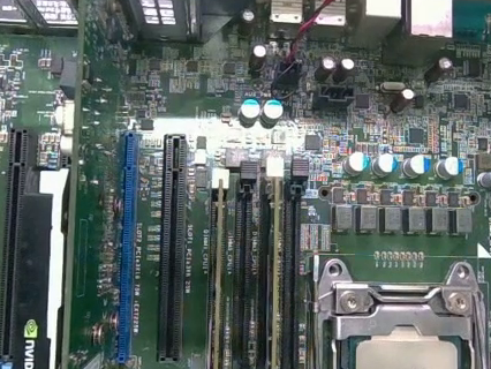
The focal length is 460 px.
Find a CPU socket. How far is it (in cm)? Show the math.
Location: (405, 364)
Opposite edges: (312, 353), (489, 358)
Apparent size = sqrt((489 - 312)**2 + (358 - 353)**2) = 177 px
True size ~ 7.5 cm
Depth = focal length * true size / apparent size = 460 * 7.5 / 177 = 19.5 cm
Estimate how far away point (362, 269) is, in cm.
19.2
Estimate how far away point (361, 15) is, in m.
0.177
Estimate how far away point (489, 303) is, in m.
0.196
